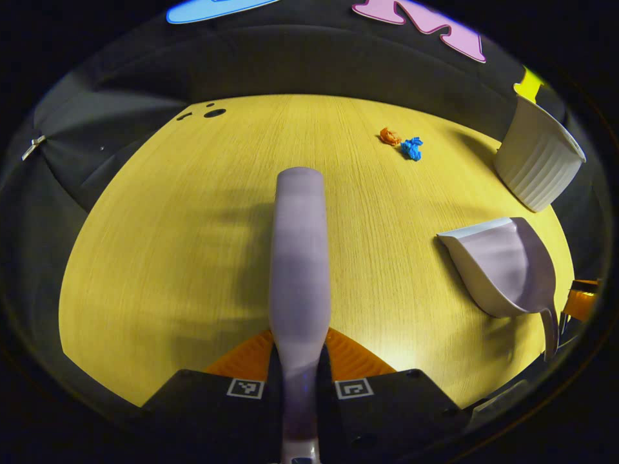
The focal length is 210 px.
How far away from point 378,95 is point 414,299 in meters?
0.582

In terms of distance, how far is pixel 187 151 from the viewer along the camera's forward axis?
29.7 cm

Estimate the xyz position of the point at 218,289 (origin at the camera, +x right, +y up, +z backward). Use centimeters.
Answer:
(-8.4, -6.1, -17.2)

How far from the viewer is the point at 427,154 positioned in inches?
12.54

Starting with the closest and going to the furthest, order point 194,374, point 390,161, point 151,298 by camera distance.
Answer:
point 194,374, point 151,298, point 390,161

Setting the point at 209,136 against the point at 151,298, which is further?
the point at 209,136

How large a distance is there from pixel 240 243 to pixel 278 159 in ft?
0.507

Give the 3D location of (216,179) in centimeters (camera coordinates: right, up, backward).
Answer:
(-12.5, 8.2, -25.4)

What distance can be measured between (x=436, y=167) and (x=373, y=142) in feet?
0.413

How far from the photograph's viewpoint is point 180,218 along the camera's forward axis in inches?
8.59

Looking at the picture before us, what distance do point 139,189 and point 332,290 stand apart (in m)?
0.334

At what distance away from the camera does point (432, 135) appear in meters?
0.375

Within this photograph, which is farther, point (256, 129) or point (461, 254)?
point (256, 129)

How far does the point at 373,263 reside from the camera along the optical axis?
19.4 centimetres

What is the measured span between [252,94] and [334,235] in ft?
1.828

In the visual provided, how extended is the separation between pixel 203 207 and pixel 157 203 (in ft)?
0.278

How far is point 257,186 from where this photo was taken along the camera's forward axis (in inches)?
9.67

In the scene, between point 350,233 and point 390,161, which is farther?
point 390,161

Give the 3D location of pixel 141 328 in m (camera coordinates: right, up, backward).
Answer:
(-0.173, -0.114, -0.137)

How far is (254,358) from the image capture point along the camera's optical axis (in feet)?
0.295

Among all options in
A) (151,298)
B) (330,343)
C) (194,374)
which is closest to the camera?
(194,374)

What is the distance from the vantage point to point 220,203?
0.229 m

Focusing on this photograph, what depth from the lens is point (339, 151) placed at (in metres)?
0.295
